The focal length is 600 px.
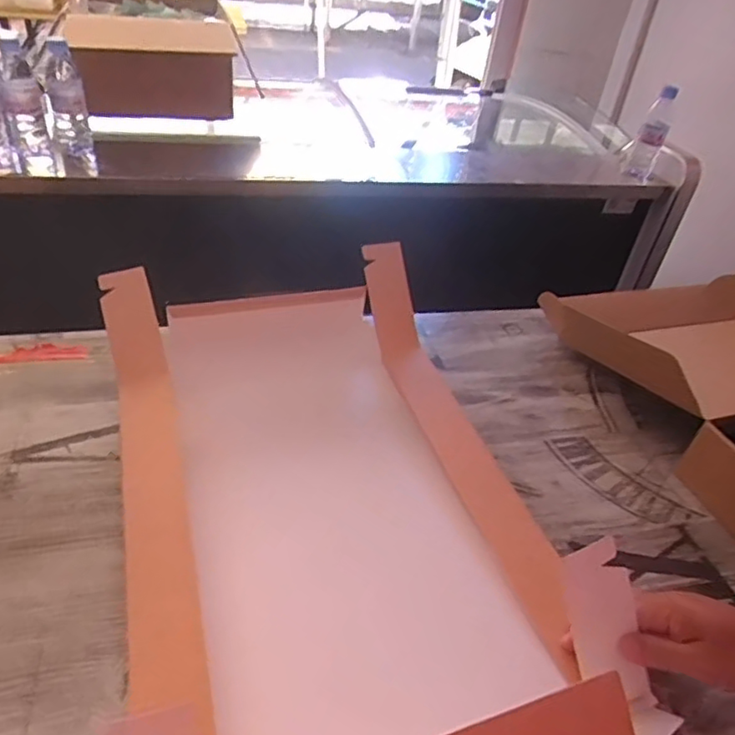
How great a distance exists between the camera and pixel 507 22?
6.820ft

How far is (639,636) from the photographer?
467 millimetres

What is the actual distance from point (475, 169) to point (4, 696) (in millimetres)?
1285

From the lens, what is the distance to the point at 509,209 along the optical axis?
124.4 centimetres

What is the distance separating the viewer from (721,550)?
62.8 cm

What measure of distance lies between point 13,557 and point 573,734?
48.6cm

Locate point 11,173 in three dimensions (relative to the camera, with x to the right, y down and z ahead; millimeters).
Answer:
(-609, -332, 1026)

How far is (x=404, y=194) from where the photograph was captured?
1128 millimetres

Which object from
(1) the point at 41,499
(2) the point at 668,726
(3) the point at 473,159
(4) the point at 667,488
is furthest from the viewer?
(3) the point at 473,159

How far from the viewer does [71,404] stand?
70.3 centimetres

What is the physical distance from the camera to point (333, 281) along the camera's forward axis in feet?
4.472

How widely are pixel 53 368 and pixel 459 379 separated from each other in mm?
525

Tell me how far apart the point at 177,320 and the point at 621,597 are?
0.544 m

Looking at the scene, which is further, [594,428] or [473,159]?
[473,159]

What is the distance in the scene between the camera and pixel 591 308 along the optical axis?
0.935 m

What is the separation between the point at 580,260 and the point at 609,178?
0.207 m

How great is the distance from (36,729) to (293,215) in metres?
0.964

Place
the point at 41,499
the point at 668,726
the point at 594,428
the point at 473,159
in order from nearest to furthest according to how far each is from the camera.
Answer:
the point at 668,726 < the point at 41,499 < the point at 594,428 < the point at 473,159

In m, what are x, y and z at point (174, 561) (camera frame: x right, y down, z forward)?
(-0.171, 0.172, 0.531)

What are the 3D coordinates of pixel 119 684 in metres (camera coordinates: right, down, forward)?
(-0.191, 0.244, 0.462)

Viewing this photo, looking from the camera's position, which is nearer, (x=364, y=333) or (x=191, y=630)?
(x=191, y=630)

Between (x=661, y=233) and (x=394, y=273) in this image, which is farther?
(x=661, y=233)

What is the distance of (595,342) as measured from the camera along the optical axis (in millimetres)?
791
